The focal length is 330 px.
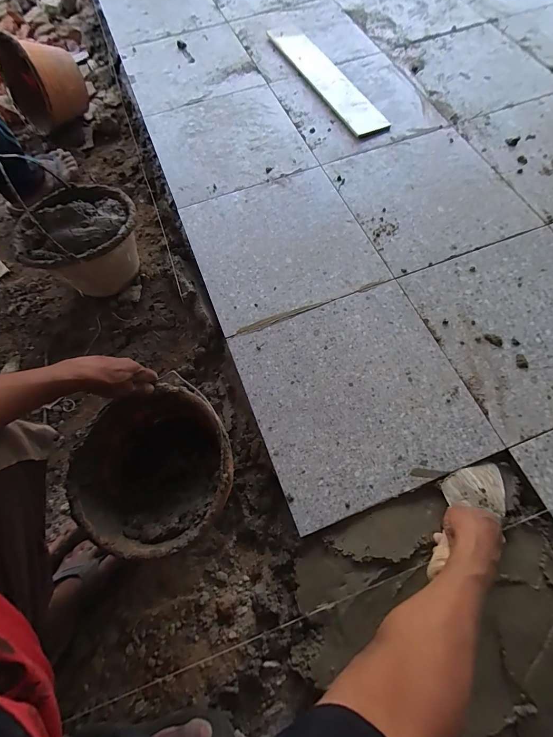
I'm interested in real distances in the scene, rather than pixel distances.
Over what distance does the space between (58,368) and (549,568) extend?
2.598ft

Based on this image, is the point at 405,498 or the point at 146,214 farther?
the point at 146,214

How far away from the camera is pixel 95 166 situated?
3.436 feet

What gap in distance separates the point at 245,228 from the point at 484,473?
0.725 meters

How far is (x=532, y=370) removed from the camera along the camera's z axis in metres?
0.652

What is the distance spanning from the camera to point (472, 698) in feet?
1.569

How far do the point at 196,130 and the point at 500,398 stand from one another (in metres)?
1.061

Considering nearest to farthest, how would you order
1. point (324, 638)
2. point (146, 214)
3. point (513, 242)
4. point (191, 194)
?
point (324, 638)
point (513, 242)
point (191, 194)
point (146, 214)

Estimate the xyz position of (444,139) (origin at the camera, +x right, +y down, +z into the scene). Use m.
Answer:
(0.465, -0.634, 0.918)

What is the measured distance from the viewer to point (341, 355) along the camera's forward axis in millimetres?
671

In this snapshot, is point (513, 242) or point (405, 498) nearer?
point (405, 498)

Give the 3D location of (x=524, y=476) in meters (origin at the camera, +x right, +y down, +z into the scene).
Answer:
(0.436, 0.190, 0.588)

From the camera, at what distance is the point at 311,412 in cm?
62.7

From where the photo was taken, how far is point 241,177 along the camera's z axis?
0.876 metres

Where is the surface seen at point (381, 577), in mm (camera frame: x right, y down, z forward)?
(166, 332, 528)

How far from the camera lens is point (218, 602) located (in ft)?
1.836

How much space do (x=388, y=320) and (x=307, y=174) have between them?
48.0 centimetres

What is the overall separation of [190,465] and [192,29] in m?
1.525

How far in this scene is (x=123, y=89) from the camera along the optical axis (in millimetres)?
1127

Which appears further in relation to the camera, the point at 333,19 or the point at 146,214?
the point at 333,19

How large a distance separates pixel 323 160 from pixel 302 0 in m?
0.877

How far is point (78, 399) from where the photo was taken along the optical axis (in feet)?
2.349

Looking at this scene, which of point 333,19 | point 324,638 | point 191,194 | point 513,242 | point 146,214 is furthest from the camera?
point 333,19
